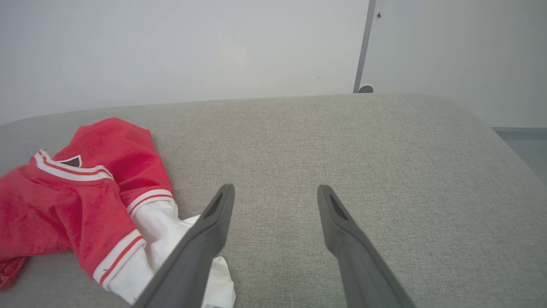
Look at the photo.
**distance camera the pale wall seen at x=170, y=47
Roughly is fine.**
It's about 0.52 meters away.

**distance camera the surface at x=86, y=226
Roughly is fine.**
It's about 0.18 meters away.

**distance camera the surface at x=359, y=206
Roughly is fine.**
It's about 0.22 meters away.

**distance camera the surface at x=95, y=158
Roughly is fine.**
It's about 0.24 meters away.

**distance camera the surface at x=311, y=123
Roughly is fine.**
It's about 0.33 meters away.

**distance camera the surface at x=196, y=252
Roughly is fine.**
It's about 0.07 meters away.

